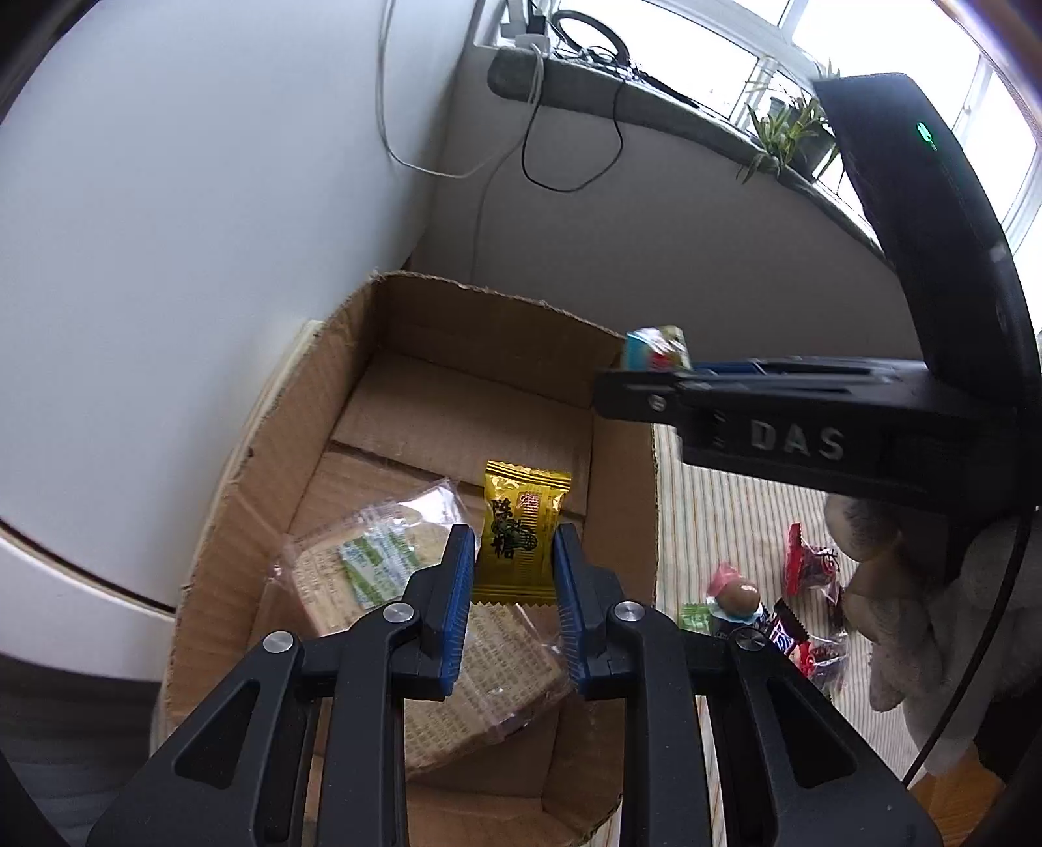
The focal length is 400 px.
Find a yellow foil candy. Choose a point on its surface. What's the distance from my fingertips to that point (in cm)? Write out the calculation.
Where the fingertips would meet: at (511, 537), depth ≈ 13.1 cm
Yellow foil candy: at (522, 498), depth ≈ 12.2 cm
Ahead = object depth − fingertip depth = 12.2 − 13.1 = -0.9 cm
Right of the fingertips ≈ 0.3 cm
Down from the fingertips ≈ -1.5 cm
Total distance = √(ahead² + right² + down²) = √((-0.9)² + 0.3² + (-1.5)²) = 1.8 cm
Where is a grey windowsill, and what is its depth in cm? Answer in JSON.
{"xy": [584, 98], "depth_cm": 38.7}
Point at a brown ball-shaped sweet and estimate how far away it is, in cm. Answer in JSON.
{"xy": [740, 598], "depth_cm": 20.1}
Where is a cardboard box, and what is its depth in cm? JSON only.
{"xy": [428, 378], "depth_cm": 25.0}
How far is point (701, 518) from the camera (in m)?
0.248
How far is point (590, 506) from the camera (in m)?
0.225
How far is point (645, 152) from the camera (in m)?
0.435
